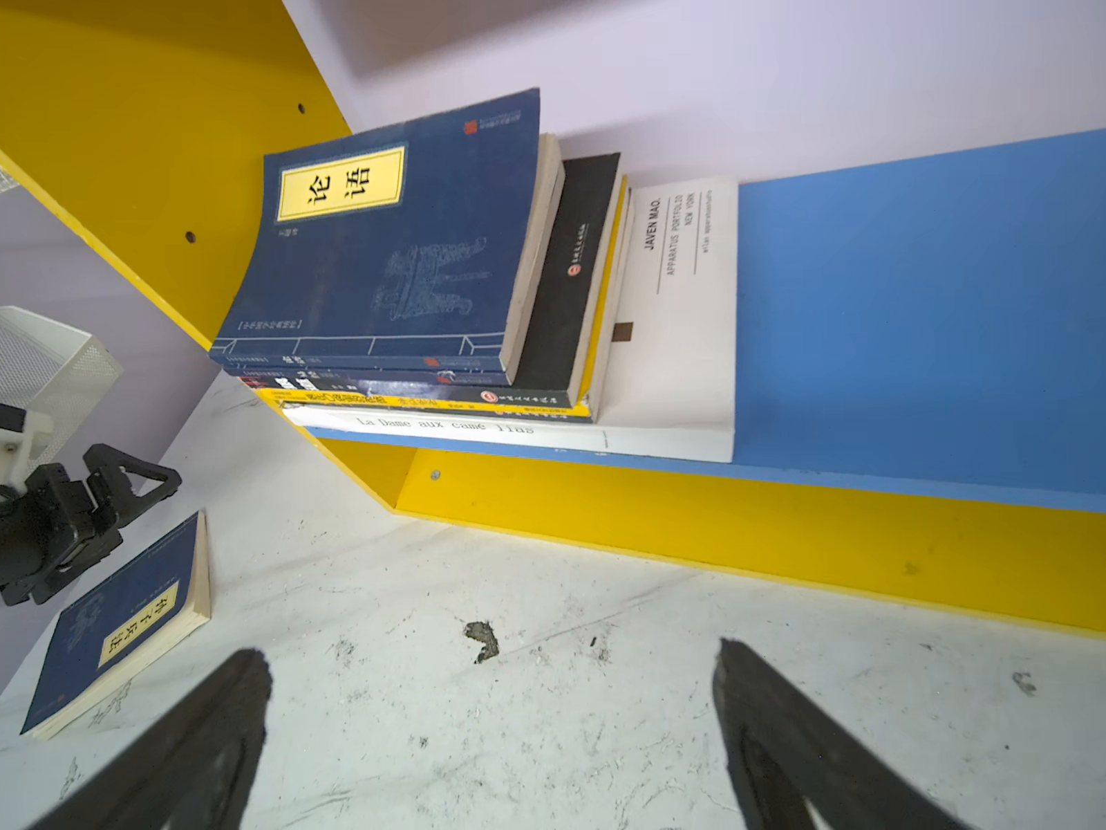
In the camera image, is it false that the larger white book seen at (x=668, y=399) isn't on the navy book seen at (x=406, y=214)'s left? no
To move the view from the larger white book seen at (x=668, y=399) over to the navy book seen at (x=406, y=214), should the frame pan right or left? left
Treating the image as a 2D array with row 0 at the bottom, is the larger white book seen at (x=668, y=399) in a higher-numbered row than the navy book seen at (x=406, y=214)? no
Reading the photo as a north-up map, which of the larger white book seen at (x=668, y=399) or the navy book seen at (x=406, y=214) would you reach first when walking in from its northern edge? the navy book
